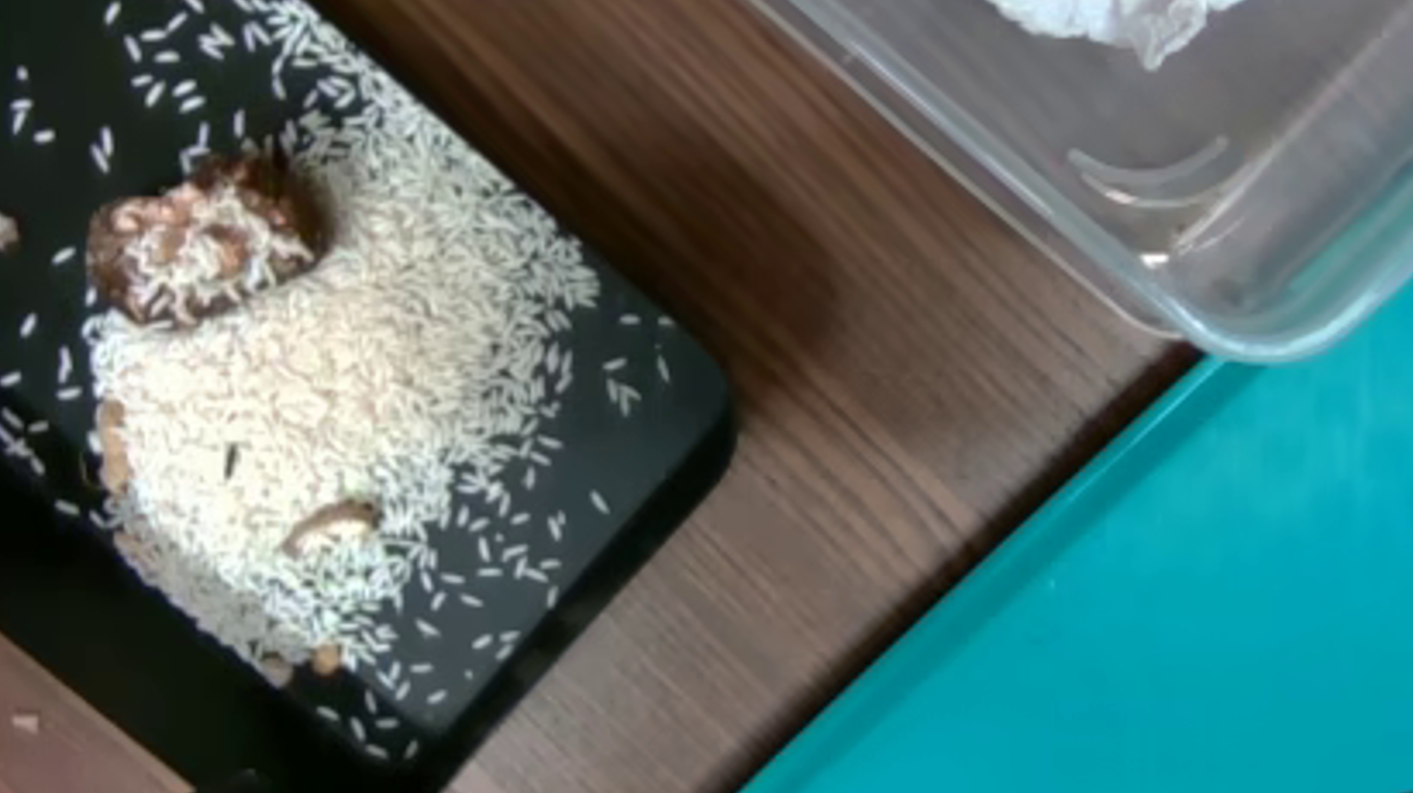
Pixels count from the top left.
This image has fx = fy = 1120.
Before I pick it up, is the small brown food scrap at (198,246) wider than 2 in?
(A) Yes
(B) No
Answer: B
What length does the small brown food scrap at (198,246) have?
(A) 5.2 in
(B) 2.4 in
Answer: B
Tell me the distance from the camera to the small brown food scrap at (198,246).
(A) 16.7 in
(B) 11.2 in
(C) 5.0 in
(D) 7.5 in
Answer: B
